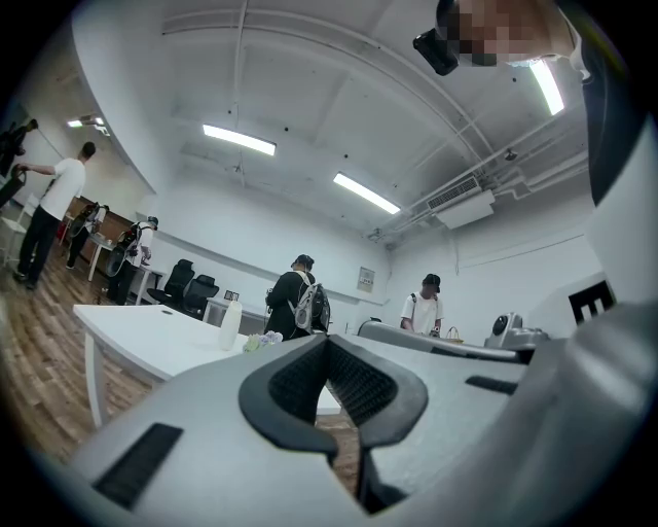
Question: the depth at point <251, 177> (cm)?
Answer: Approx. 279 cm

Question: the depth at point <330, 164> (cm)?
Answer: Approx. 247 cm

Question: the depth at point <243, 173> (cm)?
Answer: Approx. 258 cm

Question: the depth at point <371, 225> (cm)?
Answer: Approx. 356 cm

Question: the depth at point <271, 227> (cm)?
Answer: Approx. 306 cm

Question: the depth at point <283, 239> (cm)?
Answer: Approx. 311 cm

